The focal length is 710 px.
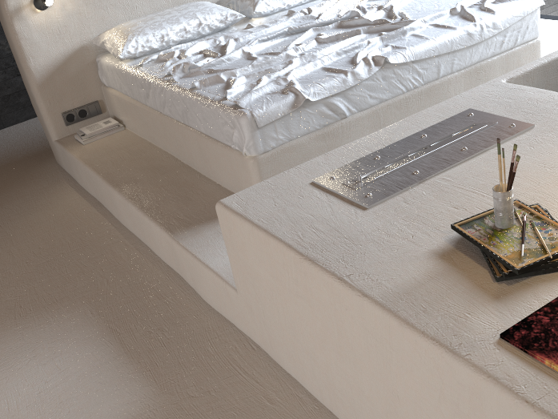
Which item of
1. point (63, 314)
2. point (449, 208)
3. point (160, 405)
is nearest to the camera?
point (449, 208)

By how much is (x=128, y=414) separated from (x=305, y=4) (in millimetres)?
3074

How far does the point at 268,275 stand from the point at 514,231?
769 millimetres

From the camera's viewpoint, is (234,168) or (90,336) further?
(234,168)

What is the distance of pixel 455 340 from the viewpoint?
1.49m

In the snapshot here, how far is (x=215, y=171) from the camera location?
11.1 ft

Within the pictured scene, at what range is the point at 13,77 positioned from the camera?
18.6ft

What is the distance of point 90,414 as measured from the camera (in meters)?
2.42

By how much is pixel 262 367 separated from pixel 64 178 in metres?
2.51

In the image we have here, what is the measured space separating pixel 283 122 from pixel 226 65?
78 cm

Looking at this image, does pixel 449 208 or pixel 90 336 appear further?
pixel 90 336

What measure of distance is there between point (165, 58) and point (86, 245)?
1.15 meters

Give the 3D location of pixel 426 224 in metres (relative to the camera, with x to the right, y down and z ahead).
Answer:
(0.40, 0.04, 1.94)

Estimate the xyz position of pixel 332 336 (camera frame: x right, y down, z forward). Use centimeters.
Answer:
(15, 35, 195)

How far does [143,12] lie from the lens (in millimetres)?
4574

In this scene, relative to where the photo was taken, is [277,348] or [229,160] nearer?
[277,348]

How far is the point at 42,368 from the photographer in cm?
271

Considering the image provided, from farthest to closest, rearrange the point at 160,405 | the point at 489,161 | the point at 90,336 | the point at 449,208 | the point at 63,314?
the point at 63,314, the point at 90,336, the point at 160,405, the point at 489,161, the point at 449,208

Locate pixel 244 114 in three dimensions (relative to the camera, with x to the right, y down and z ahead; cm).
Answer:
(-14, -39, 293)

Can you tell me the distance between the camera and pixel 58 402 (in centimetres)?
251

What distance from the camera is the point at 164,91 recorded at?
142 inches

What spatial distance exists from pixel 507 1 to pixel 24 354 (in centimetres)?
286

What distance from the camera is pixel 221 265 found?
2712 millimetres
